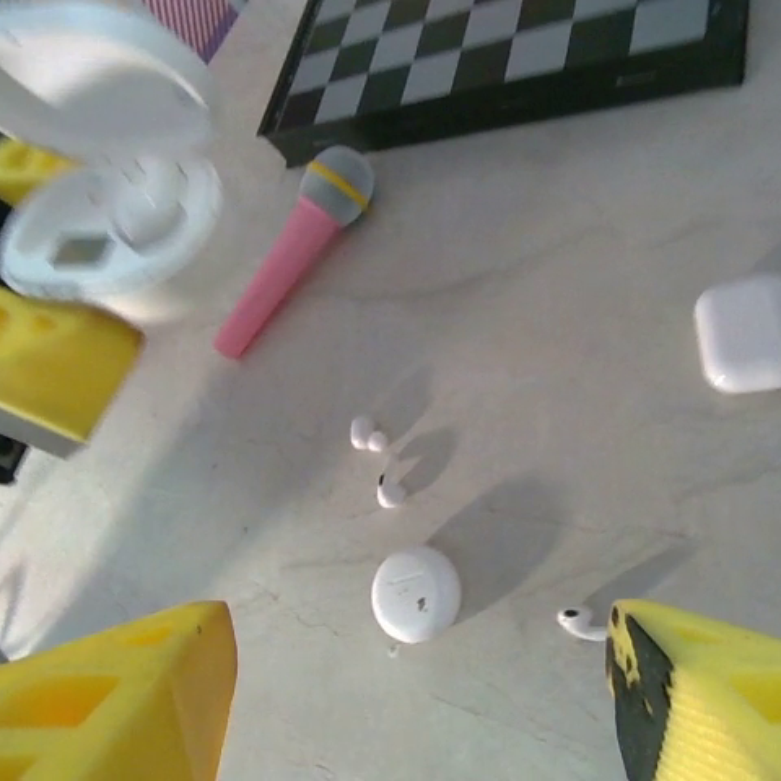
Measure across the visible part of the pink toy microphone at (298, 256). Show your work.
Real size ≈ 15.1 cm
Endpoints: (258, 333), (355, 152)
Size in pixels = √((355 - 258)² + (333 - 152)²) = 205 px
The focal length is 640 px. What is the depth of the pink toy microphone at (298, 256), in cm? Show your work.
Distance = focal length · real size / size in pixels = 640 · 15.1 / 205 = 47.1 cm
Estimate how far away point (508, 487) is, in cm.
34.9
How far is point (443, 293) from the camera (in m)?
0.423
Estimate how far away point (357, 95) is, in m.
0.485
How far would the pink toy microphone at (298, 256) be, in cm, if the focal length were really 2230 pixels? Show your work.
Distance = focal length · real size / size in pixels = 2230 · 15.1 / 205 = 164.3 cm
